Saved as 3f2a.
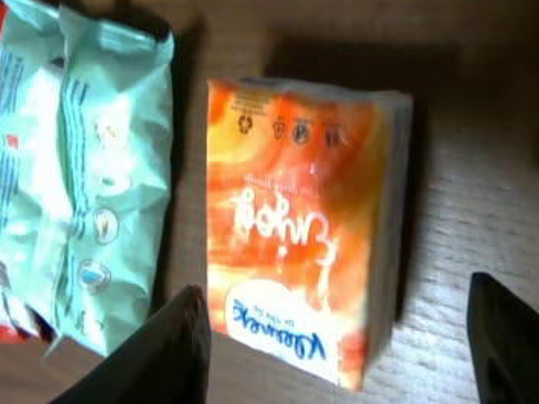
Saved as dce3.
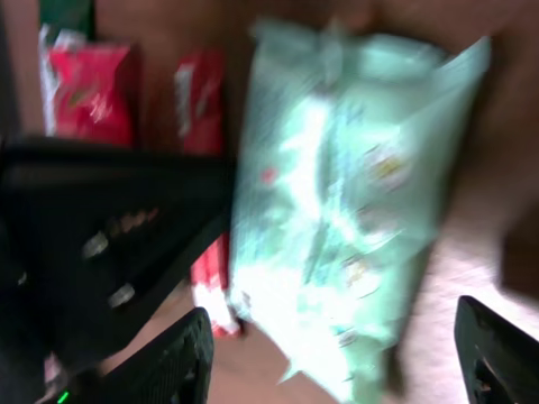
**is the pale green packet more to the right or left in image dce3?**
right

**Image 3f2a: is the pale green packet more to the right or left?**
left

